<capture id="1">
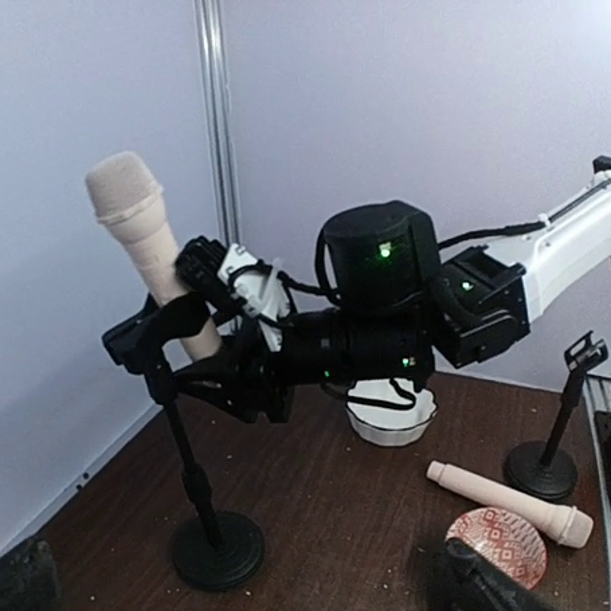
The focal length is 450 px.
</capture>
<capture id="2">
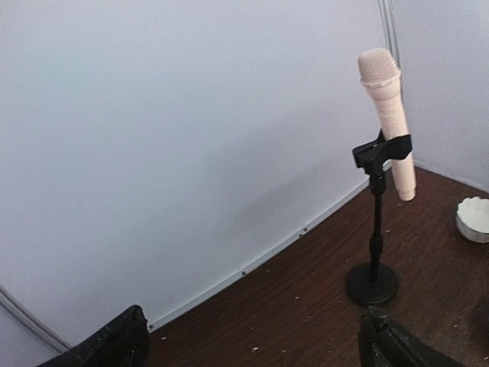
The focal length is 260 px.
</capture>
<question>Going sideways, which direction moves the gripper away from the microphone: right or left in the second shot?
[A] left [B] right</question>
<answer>A</answer>
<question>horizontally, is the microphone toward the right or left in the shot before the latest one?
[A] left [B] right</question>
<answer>A</answer>
